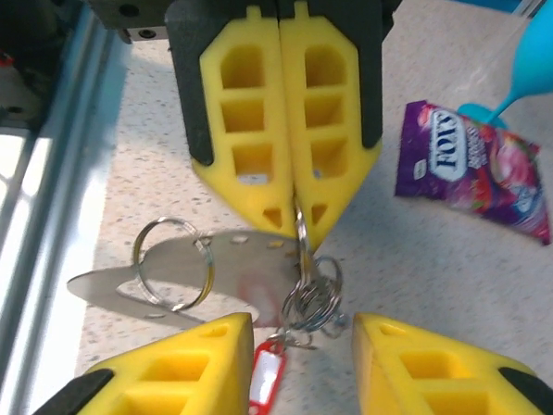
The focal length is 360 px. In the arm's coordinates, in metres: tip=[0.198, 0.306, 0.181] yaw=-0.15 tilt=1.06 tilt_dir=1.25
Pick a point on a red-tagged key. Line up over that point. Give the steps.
Red-tagged key: at (270, 355)
Going straight down, the gripper lands at: (226, 390)
Gap right in the image ≈ 0.027 m
Gap up in the image ≈ 0.022 m
Image right, in the arm's axes = (cos(yaw), sin(yaw)) = (cos(-0.15), sin(-0.15)) = (0.989, -0.149)
Image up, in the arm's axes = (-sin(yaw), cos(yaw)) = (0.149, 0.989)
Move = gap right * image right + gap up * image up = 0.027 * (0.989, -0.149) + 0.022 * (0.149, 0.989) = (0.030, 0.018) m
Goal = tip + move = (0.198, 0.306) + (0.030, 0.018) = (0.228, 0.324) m
Distance to move = sqrt(0.030^2 + 0.018^2) = 0.035 m
Lined up before moving (within 0.02 m)? 0.035 >= 0.02, so no
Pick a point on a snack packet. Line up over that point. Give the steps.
Snack packet: at (472, 165)
Going straight down, the gripper lands at: (226, 390)
Gap right in the image ≈ 0.216 m
Gap up in the image ≈ 0.197 m
Image right, in the arm's axes = (cos(yaw), sin(yaw)) = (cos(-0.15), sin(-0.15)) = (0.989, -0.149)
Image up, in the arm's axes = (-sin(yaw), cos(yaw)) = (0.149, 0.989)
Move = gap right * image right + gap up * image up = 0.216 * (0.989, -0.149) + 0.197 * (0.149, 0.989) = (0.243, 0.163) m
Goal = tip + move = (0.198, 0.306) + (0.243, 0.163) = (0.441, 0.469) m
Distance to move = sqrt(0.243^2 + 0.163^2) = 0.293 m
Lined up before moving (within 0.02 m)? 0.293 >= 0.02, so no
